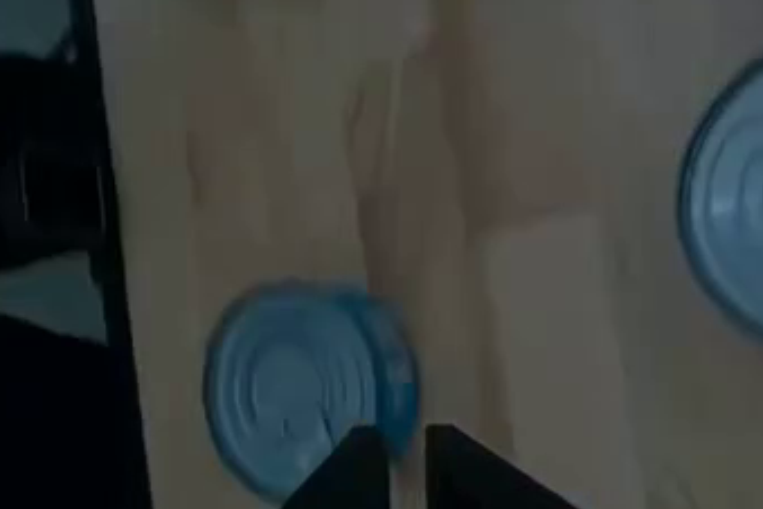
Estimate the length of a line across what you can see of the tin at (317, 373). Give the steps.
True span ≈ 8.8 cm
Endpoints: (207, 419), (405, 337)
Span in the image = √((405 − 207)² + (419 − 337)²) = 214 px
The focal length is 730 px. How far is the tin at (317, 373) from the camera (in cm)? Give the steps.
Distance = focal length × true span / span in the image = 730 × 8.8 / 214 = 30.0 cm
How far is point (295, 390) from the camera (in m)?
0.276
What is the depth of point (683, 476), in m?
0.228
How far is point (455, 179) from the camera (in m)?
0.272
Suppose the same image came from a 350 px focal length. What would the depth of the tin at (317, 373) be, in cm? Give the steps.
Distance = focal length × true span / span in the image = 350 × 8.8 / 214 = 14.4 cm
